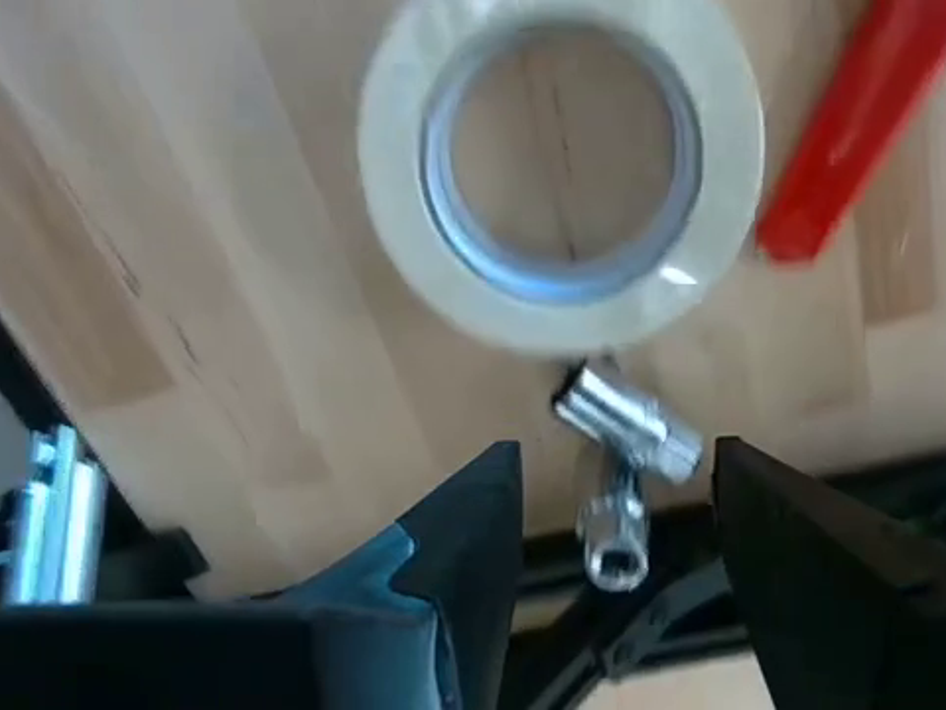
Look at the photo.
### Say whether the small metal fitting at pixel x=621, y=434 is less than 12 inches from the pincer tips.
Yes.

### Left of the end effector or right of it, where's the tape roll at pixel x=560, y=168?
Left.

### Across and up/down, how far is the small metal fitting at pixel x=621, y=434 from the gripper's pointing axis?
Right by 0.4 inches, down by 2.1 inches.

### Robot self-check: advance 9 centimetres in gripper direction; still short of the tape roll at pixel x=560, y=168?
Yes.

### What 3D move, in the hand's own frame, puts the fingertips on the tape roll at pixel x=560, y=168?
Left by 0.5 inches, up by 1.6 inches, forward by 5.1 inches.

